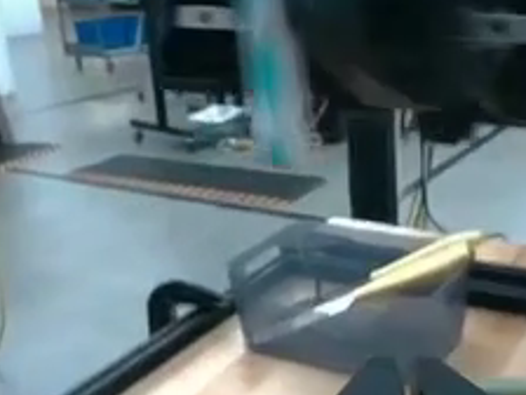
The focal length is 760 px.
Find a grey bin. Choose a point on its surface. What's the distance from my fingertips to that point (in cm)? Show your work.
Where the fingertips would meet: pixel (406, 389), depth ≈ 11.0 cm
Grey bin: pixel (315, 259), depth ≈ 81.3 cm
Forward = object depth − fingertip depth = 81.3 − 11.0 = 70.3 cm
Right of the fingertips ≈ -3.1 cm
Down from the fingertips ≈ -1.5 cm
Total distance = √(forward² + right² + down²) = √(70.3² + (-3.1)² + (-1.5)²) = 70.4 cm
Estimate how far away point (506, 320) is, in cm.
72.9
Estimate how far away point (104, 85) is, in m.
6.341
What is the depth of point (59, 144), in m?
5.091
